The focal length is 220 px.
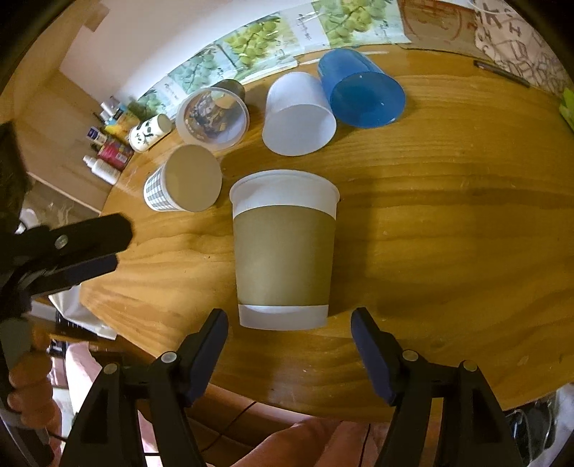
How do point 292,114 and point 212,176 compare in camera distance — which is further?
point 212,176

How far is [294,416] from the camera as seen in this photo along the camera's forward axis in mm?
770

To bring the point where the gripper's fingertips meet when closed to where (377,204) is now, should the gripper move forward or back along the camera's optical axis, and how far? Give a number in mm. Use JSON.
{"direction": "forward", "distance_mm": 27}

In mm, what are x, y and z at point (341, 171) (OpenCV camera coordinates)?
(44, -70, 177)

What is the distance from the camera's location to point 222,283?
189mm

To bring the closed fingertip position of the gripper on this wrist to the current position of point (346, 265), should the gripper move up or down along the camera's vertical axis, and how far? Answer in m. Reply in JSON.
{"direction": "up", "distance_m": 0.028}

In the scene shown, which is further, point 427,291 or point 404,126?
point 404,126

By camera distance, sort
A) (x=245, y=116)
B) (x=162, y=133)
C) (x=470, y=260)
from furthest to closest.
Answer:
(x=162, y=133), (x=245, y=116), (x=470, y=260)

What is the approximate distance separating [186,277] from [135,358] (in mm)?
1628

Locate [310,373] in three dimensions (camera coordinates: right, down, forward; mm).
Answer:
(14, 82, 137)

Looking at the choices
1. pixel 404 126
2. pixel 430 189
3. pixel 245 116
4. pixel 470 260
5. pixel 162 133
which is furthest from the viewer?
pixel 162 133

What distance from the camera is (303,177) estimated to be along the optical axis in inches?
4.53

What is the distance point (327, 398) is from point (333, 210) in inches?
4.90

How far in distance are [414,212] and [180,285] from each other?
0.740 feet

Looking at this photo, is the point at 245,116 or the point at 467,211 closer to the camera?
the point at 467,211

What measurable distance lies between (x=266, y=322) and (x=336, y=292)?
0.058m

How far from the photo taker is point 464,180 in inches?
5.14

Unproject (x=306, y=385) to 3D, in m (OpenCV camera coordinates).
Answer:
(0.011, 0.092, 0.135)

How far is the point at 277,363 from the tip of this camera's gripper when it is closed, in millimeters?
49

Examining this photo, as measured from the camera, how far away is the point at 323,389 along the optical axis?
13.0 cm

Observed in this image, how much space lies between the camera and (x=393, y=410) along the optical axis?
0.351 ft

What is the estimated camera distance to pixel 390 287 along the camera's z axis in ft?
0.443

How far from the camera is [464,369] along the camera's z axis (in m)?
0.059

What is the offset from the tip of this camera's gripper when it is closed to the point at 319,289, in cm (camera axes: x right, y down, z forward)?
(1.5, -1.7, -1.0)

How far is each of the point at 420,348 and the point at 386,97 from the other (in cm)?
20.1

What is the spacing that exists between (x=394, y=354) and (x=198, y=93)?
0.912ft

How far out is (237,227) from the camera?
0.423ft
